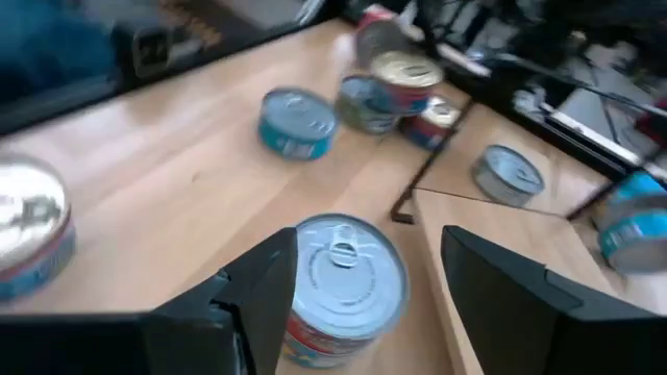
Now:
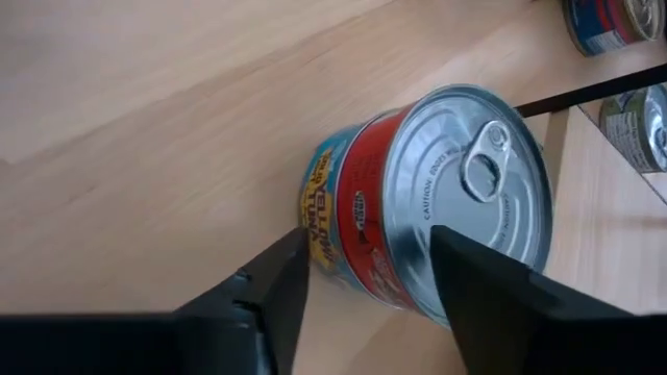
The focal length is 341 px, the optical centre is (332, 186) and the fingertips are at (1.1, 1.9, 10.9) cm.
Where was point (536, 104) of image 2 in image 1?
[401, 198]
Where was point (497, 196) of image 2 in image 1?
[359, 260]
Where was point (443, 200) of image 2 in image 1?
[323, 275]
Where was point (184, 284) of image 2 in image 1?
out of view
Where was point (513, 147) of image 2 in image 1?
[359, 233]
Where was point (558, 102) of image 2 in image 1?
[408, 192]
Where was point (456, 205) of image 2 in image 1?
[334, 275]
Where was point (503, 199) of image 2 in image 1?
[365, 260]
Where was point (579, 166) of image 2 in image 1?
[441, 219]
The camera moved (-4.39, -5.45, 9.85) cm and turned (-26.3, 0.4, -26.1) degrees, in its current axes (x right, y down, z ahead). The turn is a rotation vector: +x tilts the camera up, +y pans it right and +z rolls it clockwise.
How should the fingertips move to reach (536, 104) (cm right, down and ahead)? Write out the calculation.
Same point in image 1: (401, 198)
Lens distortion: small
Without the rotation = (401, 198) rotated by (26.3, -0.4, 26.1) degrees = (427, 71)
Disparity in x = 427 - 536 = -109 px
Pixels from centre = 427 - 332 = 95 px
Depth = (focal length · move right - pixels from centre · move ahead) / disparity = (341 · (-4.39) - 95 · 9.85) / (-109) = (-1496.99 - 935.75) / (-109) = -2432.74 / (-109) = 22.3 cm
Right of the camera = (x - centre x) · depth / focal length = (536 - 332) · 22.3 / 341 = 13.3 cm
Down from the camera = (y - centre y) · depth / focal length = (104 - 186) · 22.3 / 341 = -5.4 cm
Offset = (right, down, depth) - fingertips = (13.3, -5.4, 22.3) - (1.1, 1.9, 10.9) = (12.2, -7.3, 11.4) cm
If I closed now, would that point be between the fingertips? no
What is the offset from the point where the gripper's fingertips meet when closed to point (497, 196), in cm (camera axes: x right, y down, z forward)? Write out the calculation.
Same point in image 1: (359, 260)
Lens distortion: small
Without the rotation = (359, 260) rotated by (26.3, -0.4, 26.1) degrees = (357, 110)
Disparity in x = 357 - 497 = -140 px
Pixels from centre = 357 - 332 = 25 px
Depth = (focal length · move right - pixels from centre · move ahead) / disparity = (341 · (-4.39) - 25 · 9.85) / (-140) = (-1496.99 - 246.25) / (-140) = -1743.24 / (-140) = 12.5 cm
Right of the camera = (x - centre x) · depth / focal length = (497 - 332) · 12.5 / 341 = 6.0 cm
Down from the camera = (y - centre y) · depth / focal length = (196 - 186) · 12.5 / 341 = 0.4 cm
Offset = (right, down, depth) - fingertips = (6.0, 0.4, 12.5) - (1.1, 1.9, 10.9) = (4.9, -1.5, 1.6) cm
If I closed now, would that point be between the fingertips? no
